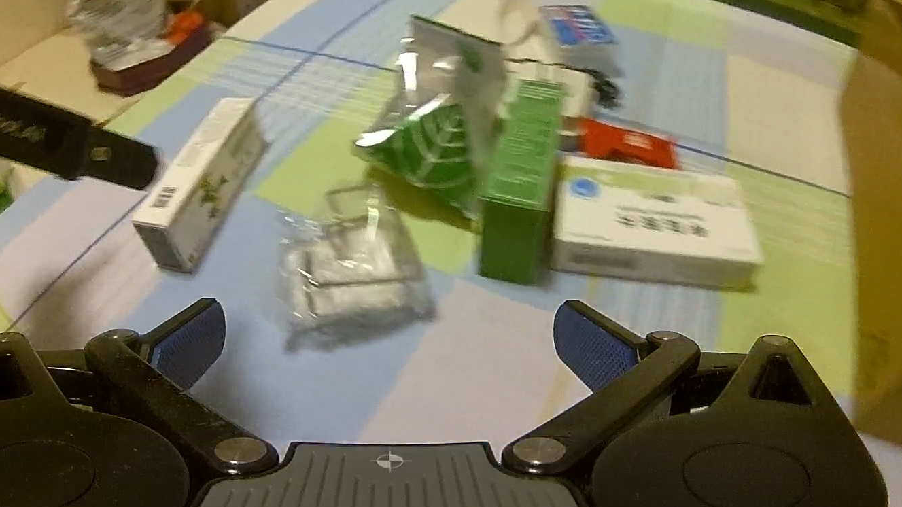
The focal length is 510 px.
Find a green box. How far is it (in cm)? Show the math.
Location: (521, 189)
Edge pixels: (484, 174), (555, 184)
Apparent size = sqrt((555 - 484)^2 + (184 - 174)^2) = 72 px
Actual size: about 3.5 cm
Depth = focal length * actual size / apparent size = 510 * 3.5 / 72 = 24.8 cm
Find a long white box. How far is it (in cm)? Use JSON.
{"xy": [198, 179], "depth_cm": 28.6}
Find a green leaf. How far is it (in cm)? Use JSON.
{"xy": [437, 132], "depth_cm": 30.2}
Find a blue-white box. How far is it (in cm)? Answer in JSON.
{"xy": [578, 26], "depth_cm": 40.3}
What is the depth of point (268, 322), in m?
0.26
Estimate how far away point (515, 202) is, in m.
0.23
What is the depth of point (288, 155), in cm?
35.7
